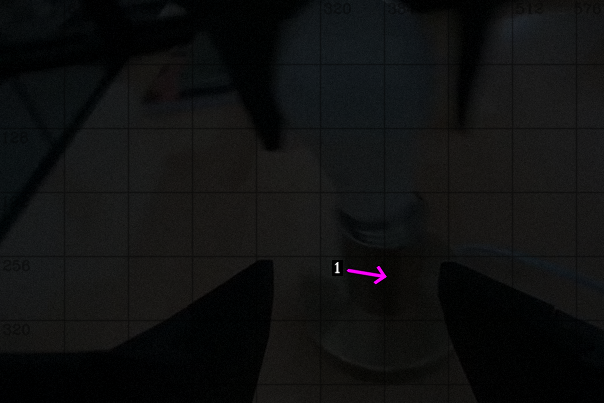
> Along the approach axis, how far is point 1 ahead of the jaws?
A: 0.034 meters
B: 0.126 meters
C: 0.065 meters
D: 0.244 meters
C: 0.065 meters
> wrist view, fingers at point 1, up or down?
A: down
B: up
A: down
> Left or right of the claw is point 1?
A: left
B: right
B: right
